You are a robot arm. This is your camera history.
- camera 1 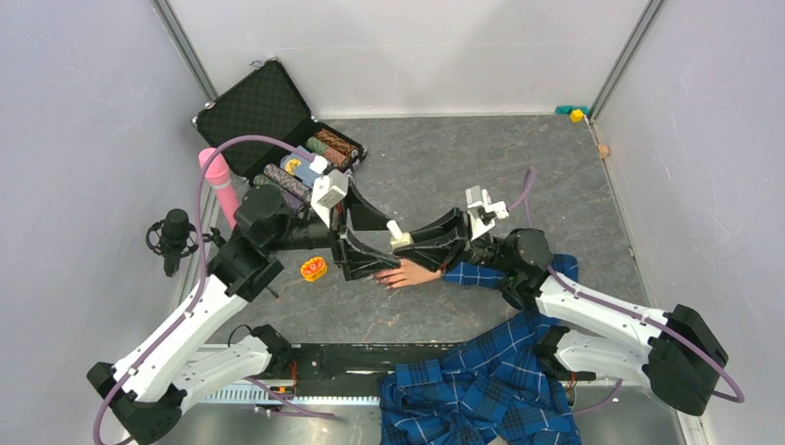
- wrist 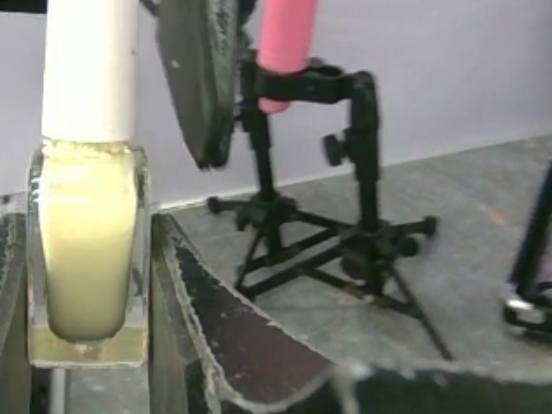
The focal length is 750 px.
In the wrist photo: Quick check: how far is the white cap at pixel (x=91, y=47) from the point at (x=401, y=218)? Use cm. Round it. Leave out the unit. 60
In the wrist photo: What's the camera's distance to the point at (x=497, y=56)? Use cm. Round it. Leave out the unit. 83
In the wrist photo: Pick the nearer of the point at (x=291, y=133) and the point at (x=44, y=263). point at (x=44, y=263)
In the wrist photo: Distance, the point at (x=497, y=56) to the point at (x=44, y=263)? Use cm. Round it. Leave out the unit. 77
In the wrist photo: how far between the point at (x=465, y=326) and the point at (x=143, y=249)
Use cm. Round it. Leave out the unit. 50
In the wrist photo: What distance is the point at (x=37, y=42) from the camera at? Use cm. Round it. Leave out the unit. 70
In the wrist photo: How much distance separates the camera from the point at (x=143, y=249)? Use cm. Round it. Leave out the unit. 12
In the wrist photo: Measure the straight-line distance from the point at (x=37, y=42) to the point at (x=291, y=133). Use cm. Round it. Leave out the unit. 27
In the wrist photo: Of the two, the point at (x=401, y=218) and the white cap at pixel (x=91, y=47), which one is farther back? point at (x=401, y=218)
